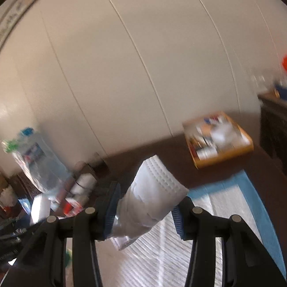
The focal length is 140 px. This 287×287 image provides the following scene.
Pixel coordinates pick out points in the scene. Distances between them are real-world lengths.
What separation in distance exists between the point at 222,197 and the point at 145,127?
19.23 inches

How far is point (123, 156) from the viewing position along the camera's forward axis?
65.2 centimetres

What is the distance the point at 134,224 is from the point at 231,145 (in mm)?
398

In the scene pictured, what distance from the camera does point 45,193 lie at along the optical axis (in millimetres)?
710

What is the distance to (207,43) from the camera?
0.430 m

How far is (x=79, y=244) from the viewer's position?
1.78 inches

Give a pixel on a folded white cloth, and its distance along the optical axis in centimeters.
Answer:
(153,198), 9.0 centimeters

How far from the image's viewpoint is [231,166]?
12.77 inches

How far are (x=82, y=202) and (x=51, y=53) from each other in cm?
78.1

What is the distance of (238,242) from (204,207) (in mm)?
256

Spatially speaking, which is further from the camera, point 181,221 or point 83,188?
point 83,188

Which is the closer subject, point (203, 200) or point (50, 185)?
point (203, 200)

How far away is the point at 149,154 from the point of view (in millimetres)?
574

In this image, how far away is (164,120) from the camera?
0.639 meters

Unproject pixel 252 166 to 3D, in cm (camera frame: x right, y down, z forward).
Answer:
(29.8, 5.9, 28.3)

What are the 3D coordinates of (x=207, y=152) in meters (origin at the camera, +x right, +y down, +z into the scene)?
(0.192, 0.026, 0.373)

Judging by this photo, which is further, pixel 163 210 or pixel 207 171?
pixel 207 171

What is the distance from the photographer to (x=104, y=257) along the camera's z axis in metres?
0.232
